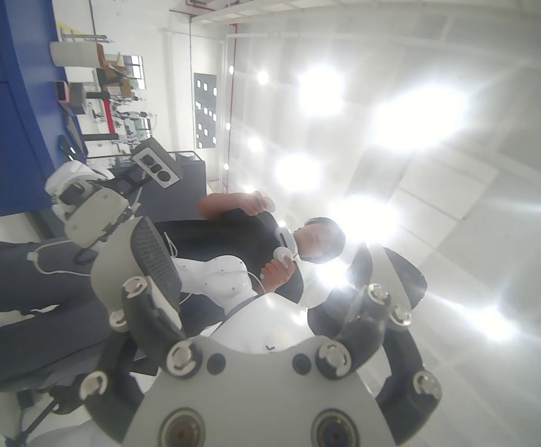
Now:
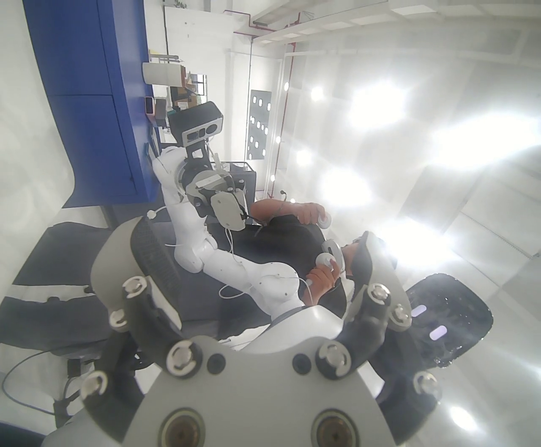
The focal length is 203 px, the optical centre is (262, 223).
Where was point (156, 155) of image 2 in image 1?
[77, 151]
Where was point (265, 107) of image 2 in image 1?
[211, 92]
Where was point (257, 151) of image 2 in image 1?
[207, 139]
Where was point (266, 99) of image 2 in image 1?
[211, 83]
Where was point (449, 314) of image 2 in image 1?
hidden
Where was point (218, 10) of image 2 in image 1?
out of view
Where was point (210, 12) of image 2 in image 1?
out of view
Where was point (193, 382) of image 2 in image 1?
on the gripper
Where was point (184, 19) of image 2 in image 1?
out of view
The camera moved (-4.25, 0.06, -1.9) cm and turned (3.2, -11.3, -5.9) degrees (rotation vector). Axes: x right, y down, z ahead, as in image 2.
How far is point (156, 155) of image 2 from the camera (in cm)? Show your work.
Same point in image 1: (77, 151)
Lens distortion: too large to triangulate
Estimated depth ~ 87.6 cm
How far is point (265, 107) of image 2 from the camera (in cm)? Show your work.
Same point in image 1: (211, 92)
Lens distortion: small
Corrected for the turn = (211, 92) rotated by (-3.2, 11.3, 5.9) degrees = (265, 108)
Parallax in y = 108 - 107 = 1 px, too small to triangulate
Estimated depth ~ 663.9 cm
